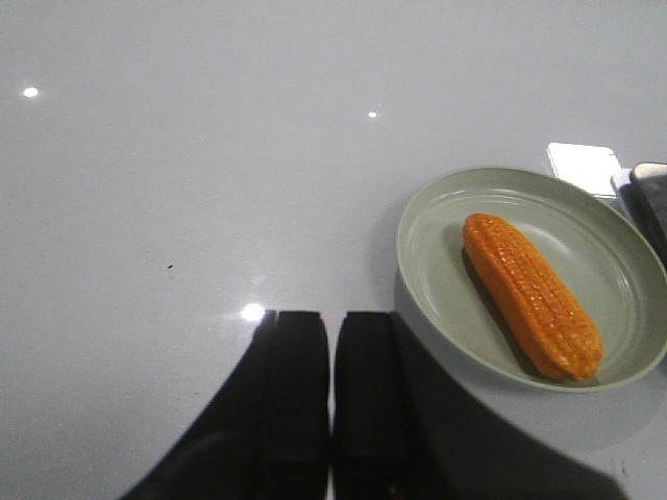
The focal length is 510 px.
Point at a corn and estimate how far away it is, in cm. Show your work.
Location: (552, 328)
Edges: (469, 216), (587, 376)
Apparent size = √((587 - 469)² + (376 - 216)²) = 199 px
True size ≈ 13.4 cm
Distance from the camera = focal length · true size / apparent size = 510 · 13.4 / 199 = 34.3 cm
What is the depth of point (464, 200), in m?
0.426
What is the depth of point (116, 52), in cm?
54.8
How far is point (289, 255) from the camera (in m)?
0.390
